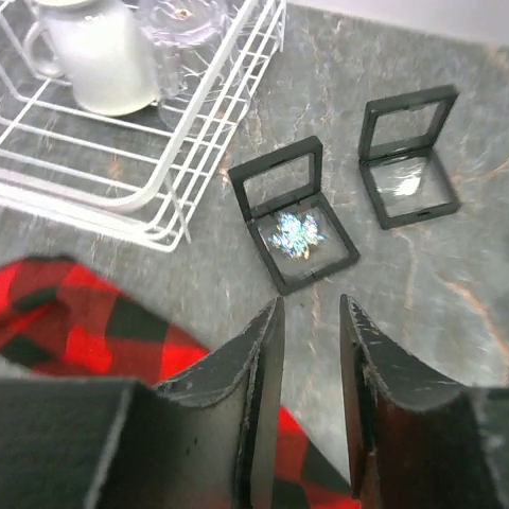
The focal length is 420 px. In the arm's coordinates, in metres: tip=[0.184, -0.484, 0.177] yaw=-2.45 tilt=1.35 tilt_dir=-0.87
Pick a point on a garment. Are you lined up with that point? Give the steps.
Garment: pixel (57, 320)
Where the gripper would land if lowered straight down: (322, 387)
Offset right in the image ≈ -0.188 m
Offset up in the image ≈ 0.043 m
Image right, in the arm's axes = (cos(yaw), sin(yaw)) = (cos(-2.45), sin(-2.45)) = (-0.770, -0.638)
Image up, in the arm's axes = (-sin(yaw), cos(yaw)) = (0.638, -0.770)
Move = offset right · image right + offset up · image up = -0.188 · (-0.770, -0.638) + 0.043 · (0.638, -0.770) = (0.172, 0.087) m
Goal = tip + move = (0.184, -0.484) + (0.172, 0.087) = (0.356, -0.397) m
Distance to move = √(0.172² + 0.087²) = 0.193 m
Lined up (within 0.02 m)? 0.193 ≥ 0.02, so no
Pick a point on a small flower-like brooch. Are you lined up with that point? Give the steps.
Small flower-like brooch: pixel (295, 238)
Where the gripper would land if lowered straight down: (322, 387)
Offset right in the image ≈ -0.019 m
Offset up in the image ≈ 0.113 m
Image right, in the arm's axes = (cos(yaw), sin(yaw)) = (cos(-2.45), sin(-2.45)) = (-0.770, -0.638)
Image up, in the arm's axes = (-sin(yaw), cos(yaw)) = (0.638, -0.770)
Move = offset right · image right + offset up · image up = -0.019 · (-0.770, -0.638) + 0.113 · (0.638, -0.770) = (0.087, -0.075) m
Goal = tip + move = (0.184, -0.484) + (0.087, -0.075) = (0.271, -0.559) m
Distance to move = √(0.087² + (-0.075)²) = 0.115 m
Lined up (within 0.02 m)? 0.115 ≥ 0.02, so no
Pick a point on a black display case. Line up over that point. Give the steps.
Black display case: pixel (403, 172)
Where the gripper would land if lowered straight down: (322, 387)
Offset right in the image ≈ 0.074 m
Offset up in the image ≈ 0.182 m
Image right, in the arm's axes = (cos(yaw), sin(yaw)) = (cos(-2.45), sin(-2.45)) = (-0.770, -0.638)
Image up, in the arm's axes = (-sin(yaw), cos(yaw)) = (0.638, -0.770)
Move = offset right · image right + offset up · image up = 0.074 · (-0.770, -0.638) + 0.182 · (0.638, -0.770) = (0.059, -0.187) m
Goal = tip + move = (0.184, -0.484) + (0.059, -0.187) = (0.243, -0.671) m
Distance to move = √(0.059² + (-0.187)²) = 0.196 m
Lined up before moving (within 0.02 m)? 0.196 ≥ 0.02, so no
